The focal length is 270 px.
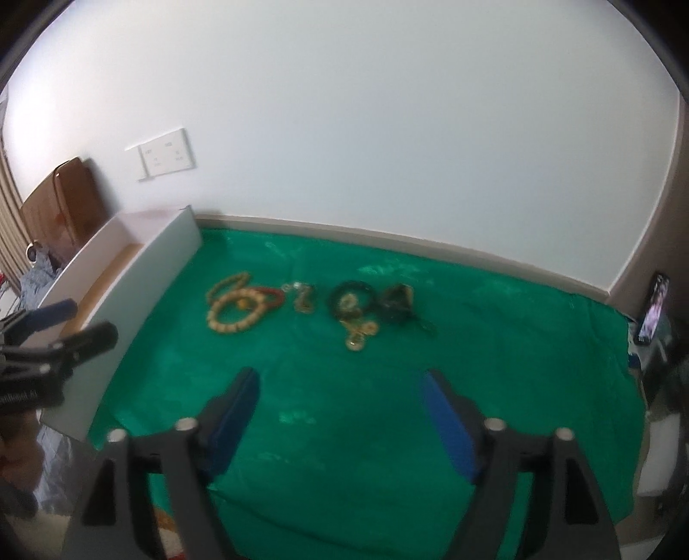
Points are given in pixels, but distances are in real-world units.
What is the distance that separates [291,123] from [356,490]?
1.575ft

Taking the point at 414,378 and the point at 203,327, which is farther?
the point at 203,327

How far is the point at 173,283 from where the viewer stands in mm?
440

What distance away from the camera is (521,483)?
191mm

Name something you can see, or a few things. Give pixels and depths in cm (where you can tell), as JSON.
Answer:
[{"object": "brown headboard", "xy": [65, 203]}, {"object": "box", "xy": [143, 268], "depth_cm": 36.2}, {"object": "phone", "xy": [653, 309]}]

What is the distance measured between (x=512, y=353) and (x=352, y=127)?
38.8 cm

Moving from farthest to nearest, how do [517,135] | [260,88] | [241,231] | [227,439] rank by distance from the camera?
[241,231]
[260,88]
[517,135]
[227,439]

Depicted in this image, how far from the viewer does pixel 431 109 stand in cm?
27.0

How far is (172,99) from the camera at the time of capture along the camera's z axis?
315 millimetres

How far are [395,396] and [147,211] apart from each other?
2.012ft

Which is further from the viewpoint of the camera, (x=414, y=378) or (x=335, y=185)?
(x=335, y=185)

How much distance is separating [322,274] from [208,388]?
0.247 m

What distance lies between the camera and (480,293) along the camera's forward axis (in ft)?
1.251

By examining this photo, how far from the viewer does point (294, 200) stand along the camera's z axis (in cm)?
43.6

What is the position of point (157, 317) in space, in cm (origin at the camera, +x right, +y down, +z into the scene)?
(-32.2, 3.9, 38.6)

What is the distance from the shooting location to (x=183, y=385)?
0.997ft

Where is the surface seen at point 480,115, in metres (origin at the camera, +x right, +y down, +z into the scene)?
(0.183, -0.234, 0.251)

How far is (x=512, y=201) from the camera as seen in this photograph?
320 millimetres
